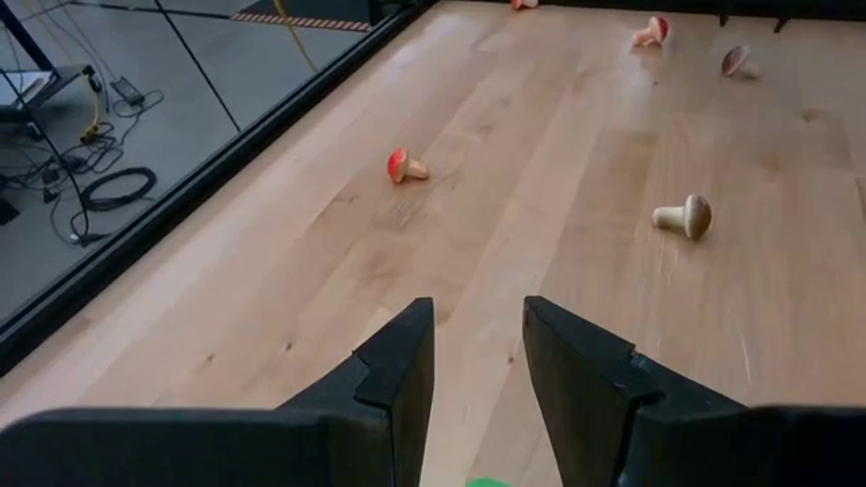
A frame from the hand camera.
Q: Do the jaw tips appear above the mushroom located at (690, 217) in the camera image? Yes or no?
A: No
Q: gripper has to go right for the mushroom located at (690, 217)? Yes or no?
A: Yes
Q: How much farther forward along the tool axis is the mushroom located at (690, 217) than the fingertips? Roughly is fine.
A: 18 centimeters
